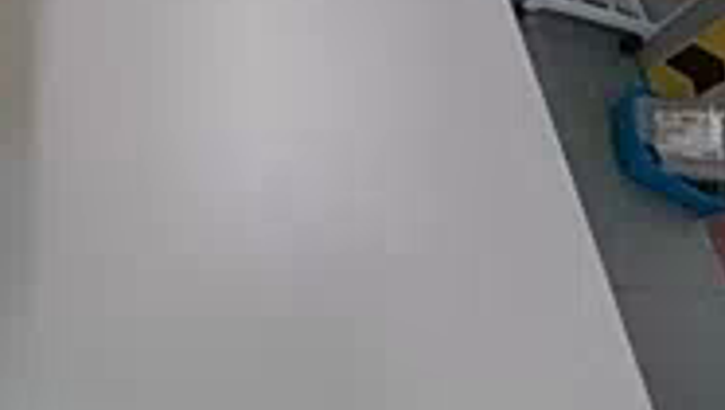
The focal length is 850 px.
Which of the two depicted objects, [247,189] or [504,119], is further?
[504,119]

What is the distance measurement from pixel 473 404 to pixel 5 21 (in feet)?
0.611

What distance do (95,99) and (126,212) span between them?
37mm

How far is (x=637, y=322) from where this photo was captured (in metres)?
1.753

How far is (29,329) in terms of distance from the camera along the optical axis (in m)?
0.202

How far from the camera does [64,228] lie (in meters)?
0.219

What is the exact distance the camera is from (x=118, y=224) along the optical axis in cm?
23.0

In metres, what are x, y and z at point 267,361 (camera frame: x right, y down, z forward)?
(-0.028, 0.044, 0.241)

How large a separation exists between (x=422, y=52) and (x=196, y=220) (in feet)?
0.456

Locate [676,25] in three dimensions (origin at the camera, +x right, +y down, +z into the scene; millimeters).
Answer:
(740, -435, 2151)

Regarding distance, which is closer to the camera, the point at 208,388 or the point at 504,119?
the point at 208,388

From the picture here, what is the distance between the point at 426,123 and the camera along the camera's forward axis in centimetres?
32.7

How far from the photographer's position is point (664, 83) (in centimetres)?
220.2

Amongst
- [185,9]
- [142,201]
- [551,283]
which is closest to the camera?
[142,201]

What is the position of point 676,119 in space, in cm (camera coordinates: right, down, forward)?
(67.1, -19.1, 196.6)

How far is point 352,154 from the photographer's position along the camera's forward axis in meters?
0.296

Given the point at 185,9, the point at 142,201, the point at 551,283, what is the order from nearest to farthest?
the point at 142,201 < the point at 185,9 < the point at 551,283

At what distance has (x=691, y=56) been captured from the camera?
84.22 inches

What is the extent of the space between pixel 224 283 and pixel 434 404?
0.253 ft

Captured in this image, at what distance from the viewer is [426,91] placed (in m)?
0.335

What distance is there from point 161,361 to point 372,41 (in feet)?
0.529

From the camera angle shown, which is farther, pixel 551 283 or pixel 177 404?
pixel 551 283
